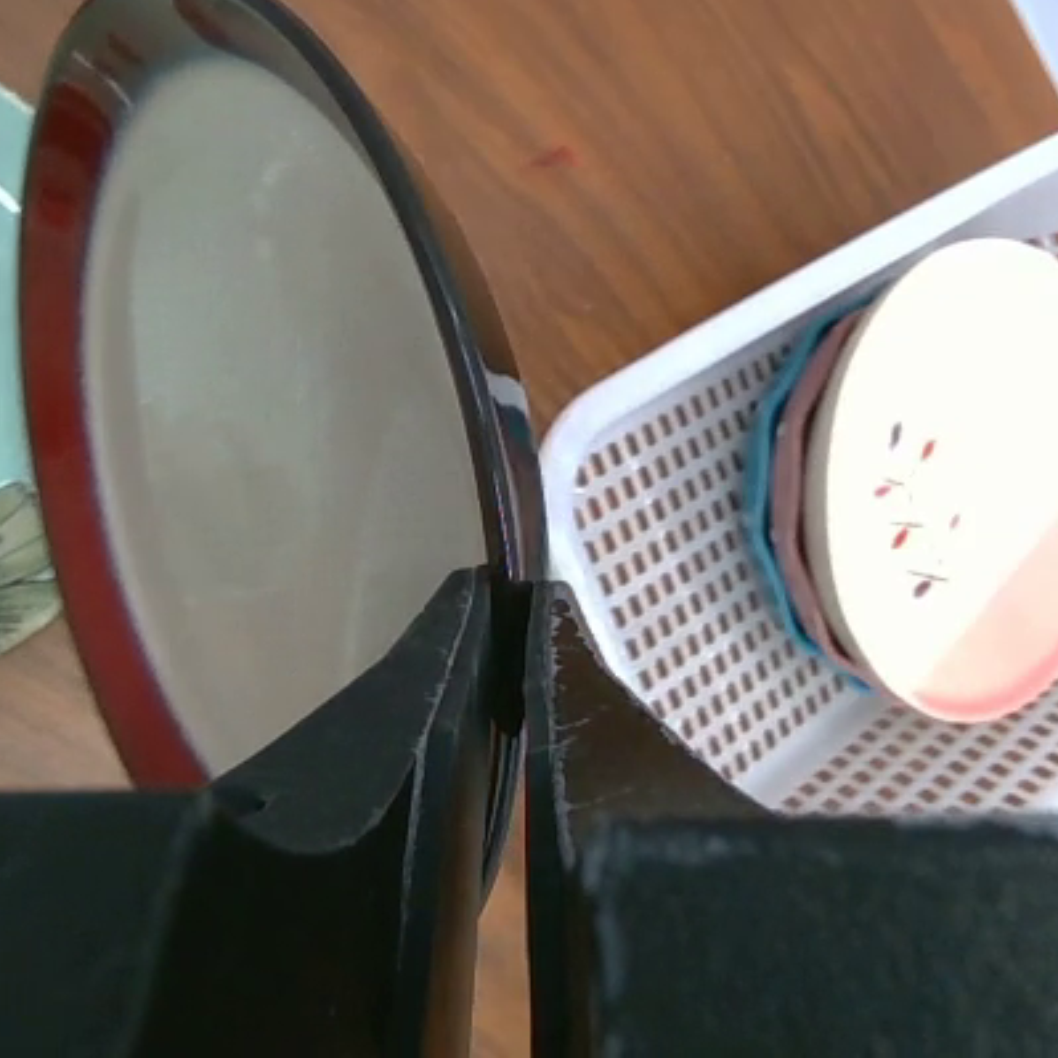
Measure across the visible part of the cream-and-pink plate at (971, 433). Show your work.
Actual size ≈ 20.4 cm
Edges: (943, 717), (996, 239)
Size in the image = sqrt((996 - 943)^2 + (717 - 239)^2) = 481 px
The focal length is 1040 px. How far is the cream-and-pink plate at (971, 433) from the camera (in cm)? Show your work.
Distance = focal length * actual size / size in the image = 1040 * 20.4 / 481 = 44.1 cm
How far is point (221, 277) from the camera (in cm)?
19.6
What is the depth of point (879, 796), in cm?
45.6
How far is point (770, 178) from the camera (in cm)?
48.2
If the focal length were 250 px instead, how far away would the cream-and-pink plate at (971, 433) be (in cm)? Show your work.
Distance = focal length * actual size / size in the image = 250 * 20.4 / 481 = 10.6 cm
